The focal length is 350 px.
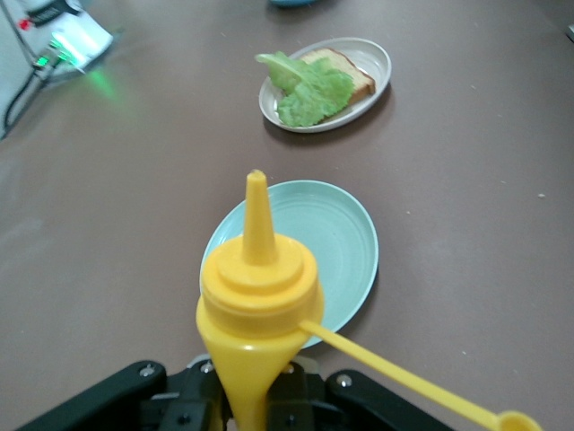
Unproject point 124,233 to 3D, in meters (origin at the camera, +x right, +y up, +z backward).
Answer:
(-0.244, -0.024, -0.511)

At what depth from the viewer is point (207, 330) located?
112 mm

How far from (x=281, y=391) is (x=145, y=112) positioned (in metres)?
0.697

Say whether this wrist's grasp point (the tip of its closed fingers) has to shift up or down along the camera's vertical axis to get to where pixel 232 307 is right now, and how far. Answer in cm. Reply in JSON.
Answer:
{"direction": "up", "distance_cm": 3.2}

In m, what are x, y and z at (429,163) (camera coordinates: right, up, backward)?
(0.162, 0.062, -0.402)

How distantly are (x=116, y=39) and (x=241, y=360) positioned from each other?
44.31 inches

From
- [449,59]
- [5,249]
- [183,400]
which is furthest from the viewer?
[5,249]

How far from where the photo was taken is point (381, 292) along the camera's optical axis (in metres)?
0.338

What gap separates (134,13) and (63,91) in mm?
343

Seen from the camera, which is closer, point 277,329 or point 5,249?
point 277,329

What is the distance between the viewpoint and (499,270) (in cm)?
31.3

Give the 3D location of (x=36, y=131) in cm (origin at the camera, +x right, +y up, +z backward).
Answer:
(-59.7, 20.1, -81.0)

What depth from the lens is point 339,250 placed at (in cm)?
37.0

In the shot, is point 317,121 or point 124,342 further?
point 317,121

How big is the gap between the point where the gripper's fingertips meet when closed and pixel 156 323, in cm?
28.9

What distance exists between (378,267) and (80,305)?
391mm

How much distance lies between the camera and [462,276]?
321 mm

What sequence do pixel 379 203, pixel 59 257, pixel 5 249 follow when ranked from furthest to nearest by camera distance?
pixel 5 249
pixel 59 257
pixel 379 203

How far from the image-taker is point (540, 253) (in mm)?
310

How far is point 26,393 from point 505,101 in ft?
2.202

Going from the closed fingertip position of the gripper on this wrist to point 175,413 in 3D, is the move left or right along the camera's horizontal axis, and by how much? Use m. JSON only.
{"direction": "left", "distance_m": 0.019}

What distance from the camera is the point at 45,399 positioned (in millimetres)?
397

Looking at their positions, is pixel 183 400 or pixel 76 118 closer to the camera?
pixel 183 400

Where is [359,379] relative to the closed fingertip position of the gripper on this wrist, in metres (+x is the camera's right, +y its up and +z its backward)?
(0.033, 0.009, 0.055)

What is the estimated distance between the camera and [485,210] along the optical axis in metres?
0.349

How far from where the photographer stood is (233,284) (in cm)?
11.1

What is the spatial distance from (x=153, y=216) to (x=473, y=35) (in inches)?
21.01
